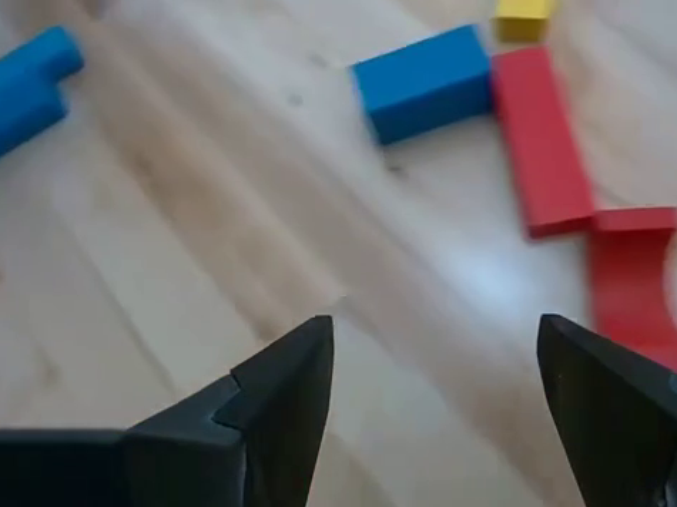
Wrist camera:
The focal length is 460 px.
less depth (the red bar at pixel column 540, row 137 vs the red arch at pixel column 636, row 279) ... the red arch
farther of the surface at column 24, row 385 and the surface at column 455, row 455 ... the surface at column 24, row 385
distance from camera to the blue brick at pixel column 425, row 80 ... 20.3 centimetres
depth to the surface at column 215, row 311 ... 22.9 centimetres
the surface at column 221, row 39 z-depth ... 28.7 centimetres
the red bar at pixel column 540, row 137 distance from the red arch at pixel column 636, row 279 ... 7.2 centimetres
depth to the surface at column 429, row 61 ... 20.6 centimetres
